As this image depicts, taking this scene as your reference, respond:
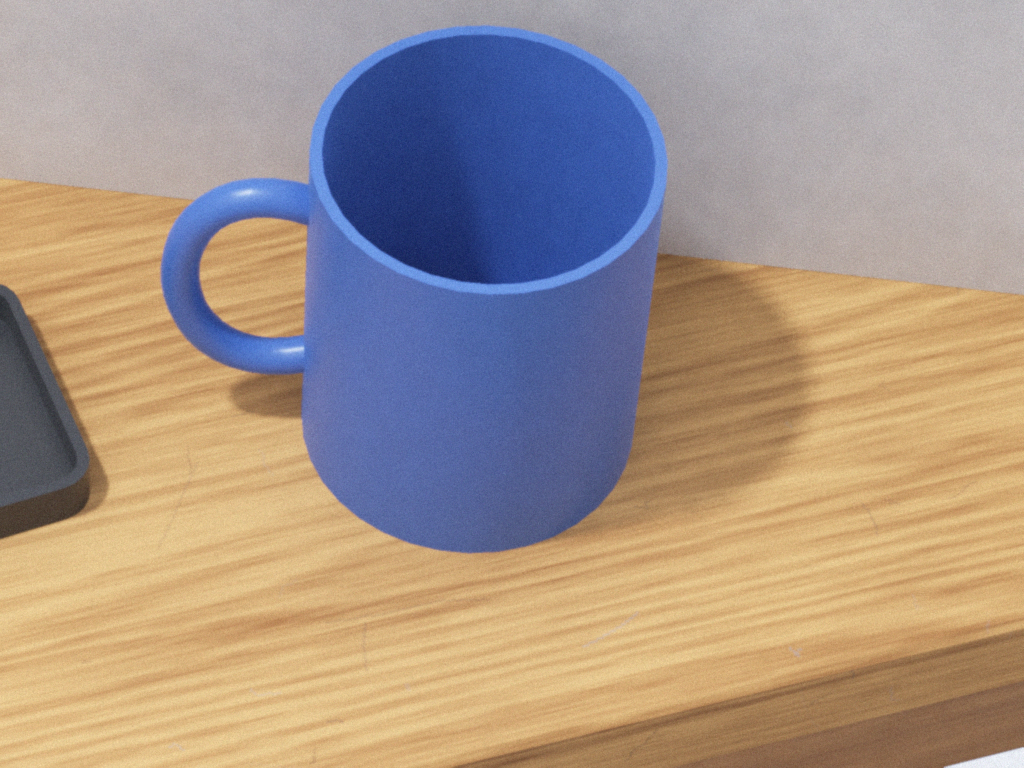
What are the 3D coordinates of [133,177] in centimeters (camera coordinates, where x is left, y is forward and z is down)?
(10.3, 115.4, -5.6)

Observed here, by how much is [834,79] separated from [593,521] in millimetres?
131

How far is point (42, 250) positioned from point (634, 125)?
0.18 metres

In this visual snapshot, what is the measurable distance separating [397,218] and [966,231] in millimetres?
155

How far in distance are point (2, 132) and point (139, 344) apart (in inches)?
2.83

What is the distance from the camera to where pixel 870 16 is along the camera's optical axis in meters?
1.08

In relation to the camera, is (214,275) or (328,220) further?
(214,275)

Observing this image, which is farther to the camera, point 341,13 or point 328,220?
point 341,13

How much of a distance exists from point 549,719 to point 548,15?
181mm

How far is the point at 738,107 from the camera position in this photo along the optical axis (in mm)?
1108

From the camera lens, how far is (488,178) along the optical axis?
1104mm

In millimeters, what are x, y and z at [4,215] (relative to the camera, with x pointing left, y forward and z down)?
(138, 1152, -46)

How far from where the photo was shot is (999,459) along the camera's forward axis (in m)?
1.12

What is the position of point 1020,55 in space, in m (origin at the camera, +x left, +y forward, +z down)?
(-0.130, 1.083, -0.084)

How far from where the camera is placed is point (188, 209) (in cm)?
105.0

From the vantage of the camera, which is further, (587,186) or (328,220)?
(587,186)

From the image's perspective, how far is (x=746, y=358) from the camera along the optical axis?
1.14 metres

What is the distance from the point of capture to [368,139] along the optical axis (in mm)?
1074

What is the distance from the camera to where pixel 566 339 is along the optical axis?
1.03 metres

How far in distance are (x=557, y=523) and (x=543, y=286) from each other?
10.0 centimetres

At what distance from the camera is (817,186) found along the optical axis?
1129 millimetres
